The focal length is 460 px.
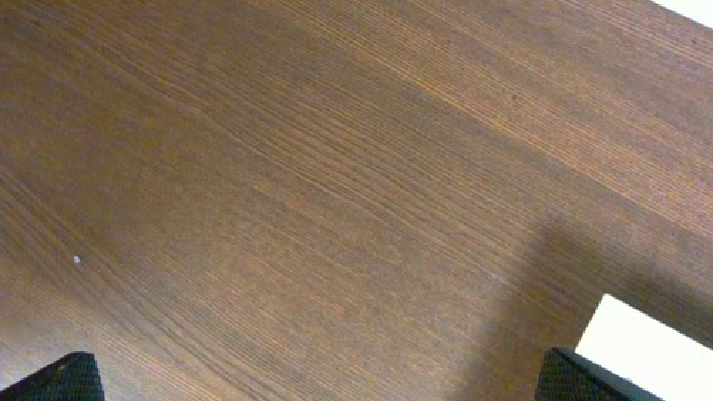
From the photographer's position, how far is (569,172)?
361 millimetres

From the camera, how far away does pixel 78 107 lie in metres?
0.36

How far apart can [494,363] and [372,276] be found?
108 mm

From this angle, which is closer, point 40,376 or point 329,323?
point 40,376

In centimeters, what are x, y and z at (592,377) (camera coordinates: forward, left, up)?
(8.0, -4.0, -3.0)

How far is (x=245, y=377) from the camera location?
0.34m

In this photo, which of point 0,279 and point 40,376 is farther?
point 0,279

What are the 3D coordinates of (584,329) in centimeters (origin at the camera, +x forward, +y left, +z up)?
(34.5, -16.5, -9.4)

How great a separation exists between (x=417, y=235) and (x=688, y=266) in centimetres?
19.8

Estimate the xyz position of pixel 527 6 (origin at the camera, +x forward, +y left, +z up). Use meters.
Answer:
(0.378, -0.134, 0.154)

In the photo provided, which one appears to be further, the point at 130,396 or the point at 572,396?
the point at 130,396

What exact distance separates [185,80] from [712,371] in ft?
1.38

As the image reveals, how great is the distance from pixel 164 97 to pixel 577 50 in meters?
0.33

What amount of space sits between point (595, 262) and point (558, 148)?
3.51 inches

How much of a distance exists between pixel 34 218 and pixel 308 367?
0.25 m

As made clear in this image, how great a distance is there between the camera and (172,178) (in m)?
0.36

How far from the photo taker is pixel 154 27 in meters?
0.38

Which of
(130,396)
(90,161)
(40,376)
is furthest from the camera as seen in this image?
(90,161)

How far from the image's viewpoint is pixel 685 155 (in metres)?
0.36

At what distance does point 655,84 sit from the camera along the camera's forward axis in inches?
14.56

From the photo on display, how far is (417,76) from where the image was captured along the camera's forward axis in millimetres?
370

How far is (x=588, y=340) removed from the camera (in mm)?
307

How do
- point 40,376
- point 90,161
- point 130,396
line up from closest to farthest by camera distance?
point 40,376
point 130,396
point 90,161
